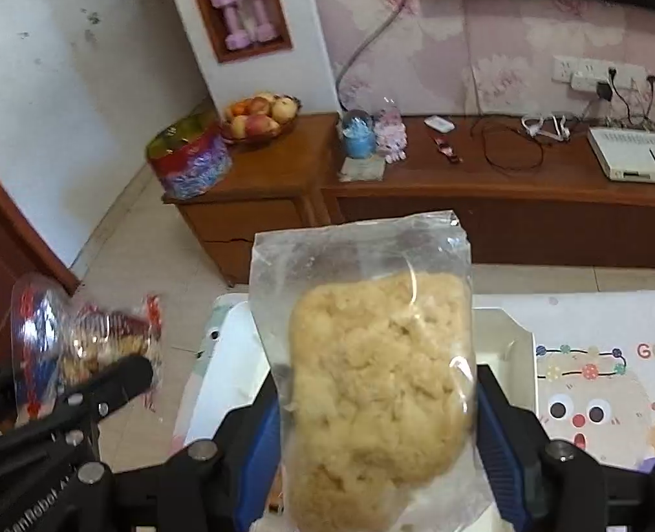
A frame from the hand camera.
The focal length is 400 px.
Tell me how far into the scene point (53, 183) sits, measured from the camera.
166.4 cm
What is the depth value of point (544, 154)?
103.0 cm
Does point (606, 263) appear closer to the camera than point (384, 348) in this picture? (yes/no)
no
